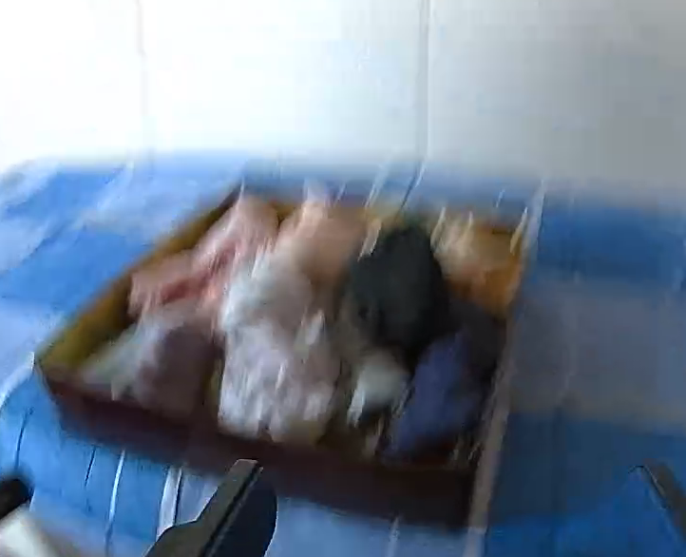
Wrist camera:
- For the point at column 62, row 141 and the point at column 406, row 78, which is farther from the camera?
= point at column 62, row 141
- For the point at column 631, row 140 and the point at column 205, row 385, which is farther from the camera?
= point at column 631, row 140
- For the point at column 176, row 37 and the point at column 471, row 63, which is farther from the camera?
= point at column 176, row 37
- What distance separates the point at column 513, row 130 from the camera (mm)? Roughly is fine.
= 637
